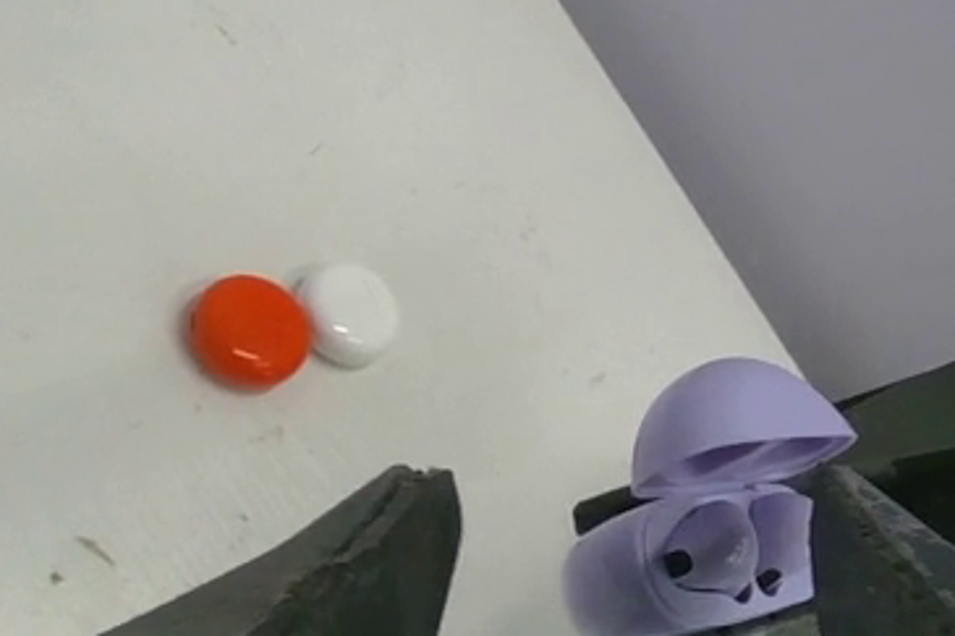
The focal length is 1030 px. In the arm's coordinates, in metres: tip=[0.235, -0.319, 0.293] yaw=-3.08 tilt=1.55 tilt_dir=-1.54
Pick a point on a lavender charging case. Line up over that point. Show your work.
Lavender charging case: pixel (712, 556)
Going straight down, the gripper lands at: (624, 487)
Offset right in the picture ≈ 0.016 m
Offset up in the picture ≈ -0.006 m
Picture right, in the arm's axes = (cos(yaw), sin(yaw)) = (cos(-3.08), sin(-3.08)) = (-0.998, -0.062)
Picture up, in the arm's axes = (-sin(yaw), cos(yaw)) = (0.062, -0.998)
Move = offset right × picture right + offset up × picture up = 0.016 × (-0.998, -0.062) + (-0.006) × (0.062, -0.998) = (-0.016, 0.005) m
Goal = tip + move = (0.235, -0.319) + (-0.016, 0.005) = (0.219, -0.314) m
Distance to move = √((-0.016)² + 0.005²) = 0.017 m
Lined up to begin with (within 0.02 m)? 0.017 < 0.02, so yes
